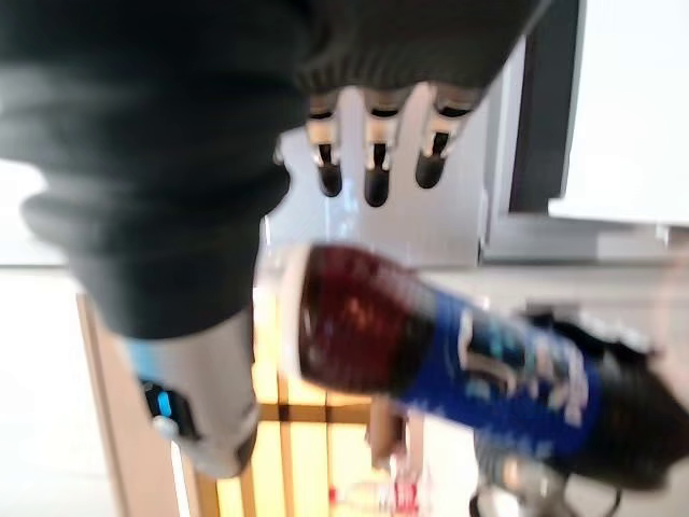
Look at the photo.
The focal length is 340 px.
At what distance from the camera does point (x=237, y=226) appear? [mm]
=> The camera is 61 mm from point (x=237, y=226).
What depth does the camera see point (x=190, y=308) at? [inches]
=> 2.7 in from the camera.
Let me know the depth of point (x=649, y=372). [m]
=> Looks like 0.178 m.
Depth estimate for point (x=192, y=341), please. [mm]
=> The depth is 74 mm.
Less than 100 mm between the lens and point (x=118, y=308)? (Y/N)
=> Y
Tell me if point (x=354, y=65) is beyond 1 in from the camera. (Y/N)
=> Y
